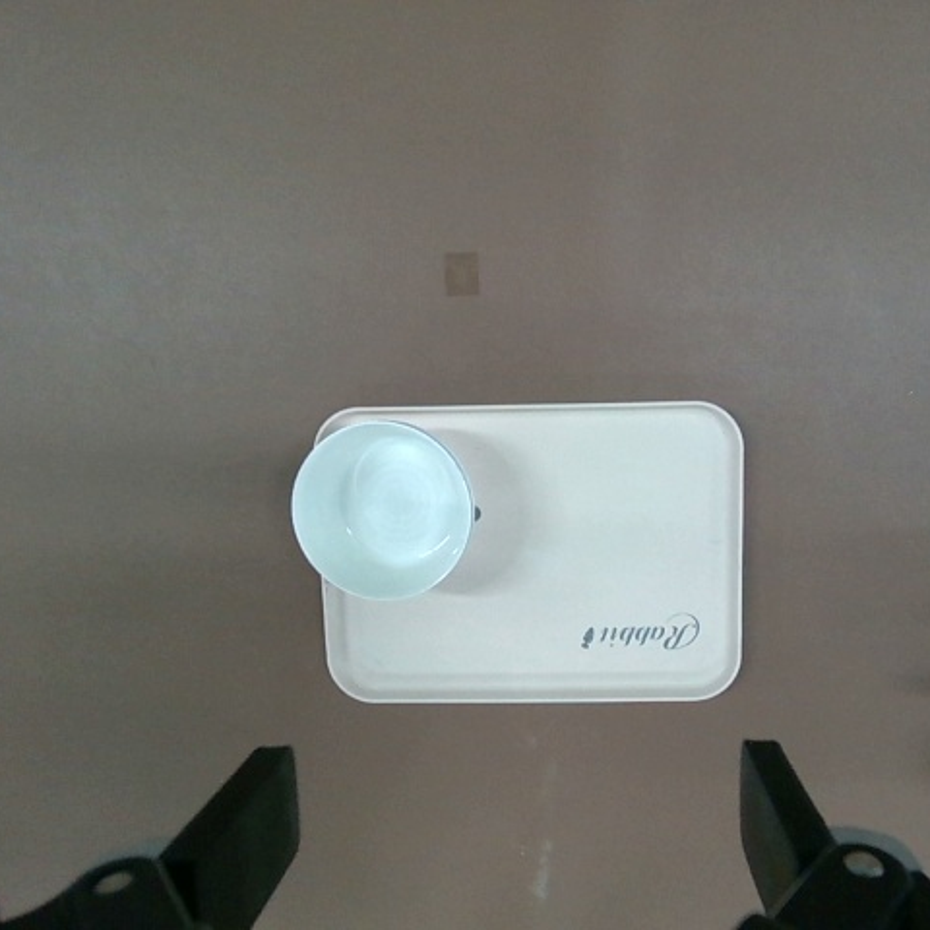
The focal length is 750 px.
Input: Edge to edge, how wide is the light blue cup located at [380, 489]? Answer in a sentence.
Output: The estimated width of the light blue cup located at [380, 489] is 4.7 inches.
